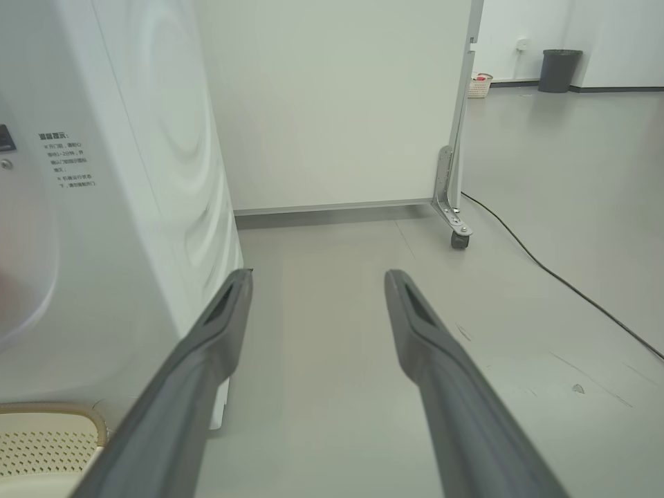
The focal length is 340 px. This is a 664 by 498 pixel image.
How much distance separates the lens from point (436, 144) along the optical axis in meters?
0.924

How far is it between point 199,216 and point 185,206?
0.064m

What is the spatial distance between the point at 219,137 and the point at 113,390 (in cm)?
64.5

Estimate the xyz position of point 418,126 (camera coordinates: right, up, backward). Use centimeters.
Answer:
(21.5, 30.7, -89.2)

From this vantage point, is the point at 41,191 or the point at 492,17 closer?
the point at 41,191

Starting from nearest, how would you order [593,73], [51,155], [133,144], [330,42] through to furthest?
[51,155] < [133,144] < [330,42] < [593,73]

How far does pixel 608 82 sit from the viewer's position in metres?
2.986

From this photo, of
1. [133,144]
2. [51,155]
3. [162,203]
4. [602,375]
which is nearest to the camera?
[51,155]

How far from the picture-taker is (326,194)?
95.6cm

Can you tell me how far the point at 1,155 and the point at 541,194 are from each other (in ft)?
4.545

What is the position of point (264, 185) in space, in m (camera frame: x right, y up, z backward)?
(-0.187, 0.172, -0.921)

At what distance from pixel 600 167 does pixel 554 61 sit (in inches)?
84.68

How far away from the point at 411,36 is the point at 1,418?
994 mm

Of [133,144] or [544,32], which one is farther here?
[544,32]

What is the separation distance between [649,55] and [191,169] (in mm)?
3905

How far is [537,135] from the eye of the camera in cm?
186.0

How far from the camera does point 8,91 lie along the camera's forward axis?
0.220m

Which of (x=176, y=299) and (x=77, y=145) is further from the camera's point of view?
(x=176, y=299)

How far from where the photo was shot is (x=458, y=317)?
0.710 meters

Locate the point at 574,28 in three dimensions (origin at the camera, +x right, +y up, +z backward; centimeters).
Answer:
(201.0, 183.8, -300.2)

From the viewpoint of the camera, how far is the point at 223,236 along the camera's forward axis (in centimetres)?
64.8

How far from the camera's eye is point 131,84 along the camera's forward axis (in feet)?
0.988

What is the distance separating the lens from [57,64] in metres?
0.220
